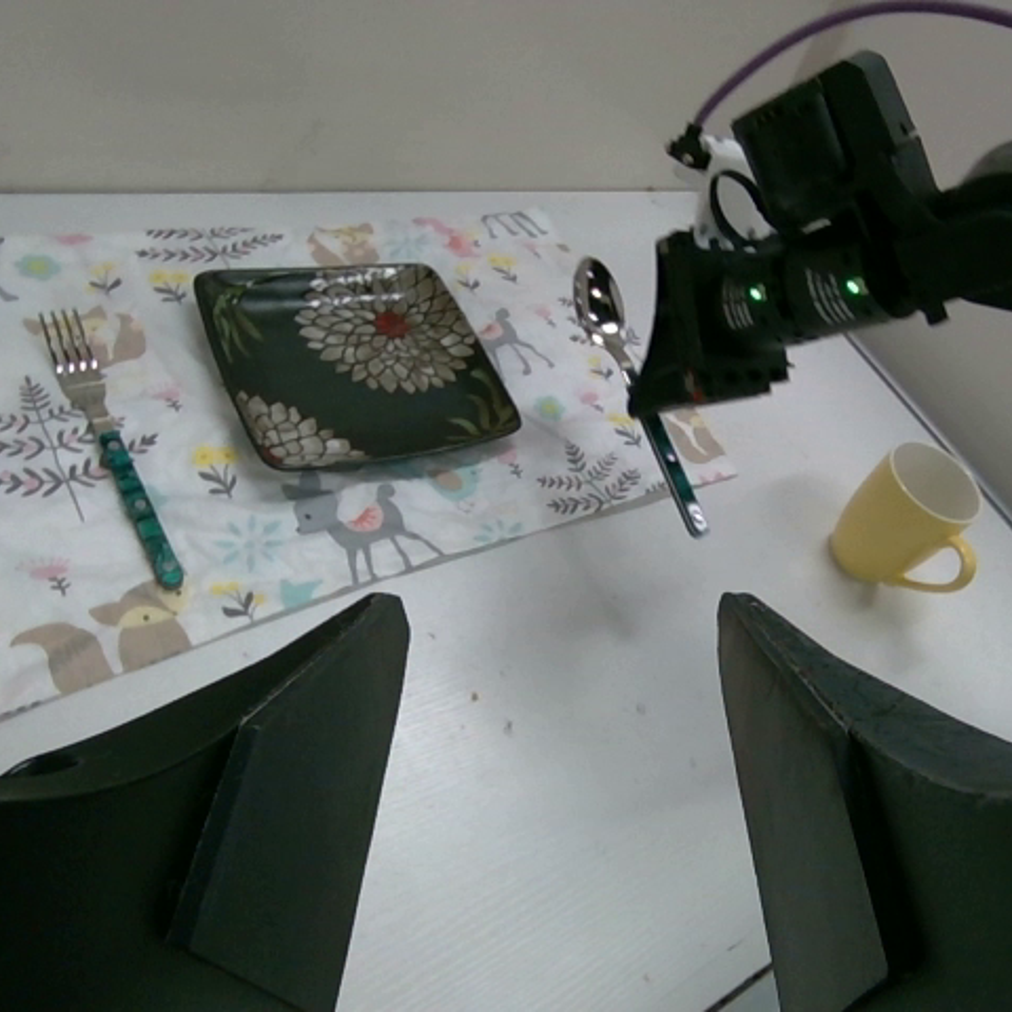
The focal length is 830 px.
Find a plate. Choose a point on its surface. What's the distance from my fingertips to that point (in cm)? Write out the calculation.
Where the fingertips would meet: pixel (557, 607), depth ≈ 14.9 cm
Plate: pixel (353, 367), depth ≈ 60.6 cm
Forward = object depth - fingertip depth = 60.6 - 14.9 = 45.7 cm
Right of the fingertips ≈ -16.9 cm
Down from the fingertips ≈ -12.7 cm
Total distance = sqrt(forward^2 + right^2 + down^2) = sqrt(45.7^2 + (-16.9)^2 + (-12.7)^2) = 50.4 cm
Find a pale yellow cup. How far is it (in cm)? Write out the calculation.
Location: (909, 511)
Edges: (898, 584), (922, 442)
Size in the image = sqrt((922 - 898)^2 + (584 - 442)^2) = 144 px
True size ≈ 11.2 cm
Distance from the camera = focal length * true size / size in the image = 830 * 11.2 / 144 = 64.6 cm
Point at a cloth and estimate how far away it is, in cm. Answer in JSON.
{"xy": [47, 606], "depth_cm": 43.5}
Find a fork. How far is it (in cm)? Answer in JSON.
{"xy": [66, 338], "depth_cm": 54.0}
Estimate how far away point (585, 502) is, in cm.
61.3
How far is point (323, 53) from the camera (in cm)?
64.1
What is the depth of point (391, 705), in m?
0.135
